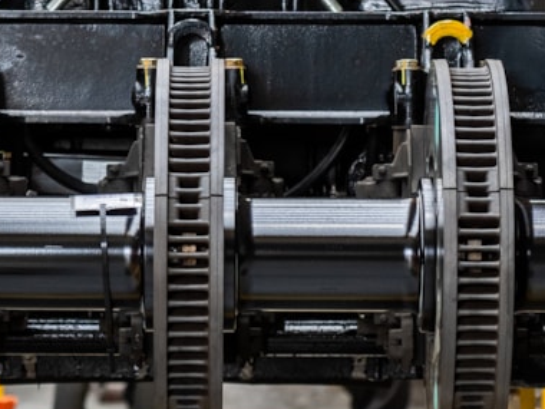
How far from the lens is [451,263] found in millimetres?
2259

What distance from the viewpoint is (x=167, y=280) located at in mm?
2244

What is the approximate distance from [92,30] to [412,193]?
0.64 m

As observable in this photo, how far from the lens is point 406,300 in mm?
2359

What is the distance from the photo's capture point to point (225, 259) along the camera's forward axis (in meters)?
2.29

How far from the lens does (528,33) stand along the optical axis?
9.33 feet

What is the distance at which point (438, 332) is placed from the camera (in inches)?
91.1

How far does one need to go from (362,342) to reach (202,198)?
547 millimetres

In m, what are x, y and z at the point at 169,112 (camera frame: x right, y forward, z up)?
(-0.14, 2.36, 0.13)

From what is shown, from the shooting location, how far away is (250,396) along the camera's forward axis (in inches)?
287

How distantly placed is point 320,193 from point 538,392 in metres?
2.89

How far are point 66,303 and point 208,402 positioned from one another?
0.79 ft

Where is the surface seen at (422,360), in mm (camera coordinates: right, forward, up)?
(231, 2636, -241)

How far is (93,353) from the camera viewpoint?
2619 mm

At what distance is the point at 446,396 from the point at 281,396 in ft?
16.4

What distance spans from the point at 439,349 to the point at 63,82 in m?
0.84

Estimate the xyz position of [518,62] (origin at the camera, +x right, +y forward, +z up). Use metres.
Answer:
(0.41, 2.84, 0.24)

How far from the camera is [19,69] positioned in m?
2.78
